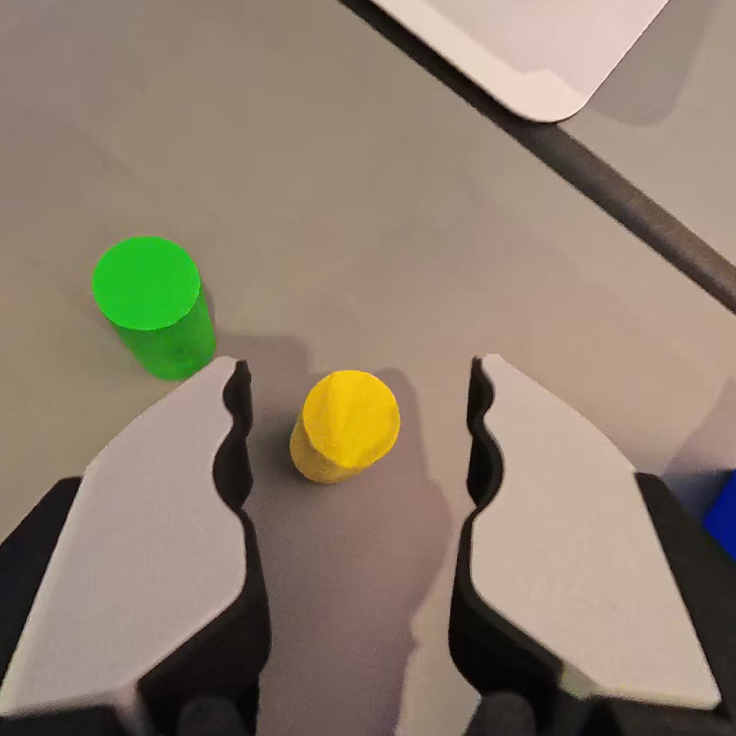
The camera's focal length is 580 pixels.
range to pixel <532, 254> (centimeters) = 27.4
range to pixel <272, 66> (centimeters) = 27.6
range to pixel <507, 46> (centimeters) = 29.8
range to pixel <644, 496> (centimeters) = 8.8
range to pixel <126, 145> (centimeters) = 25.1
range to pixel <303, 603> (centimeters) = 21.4
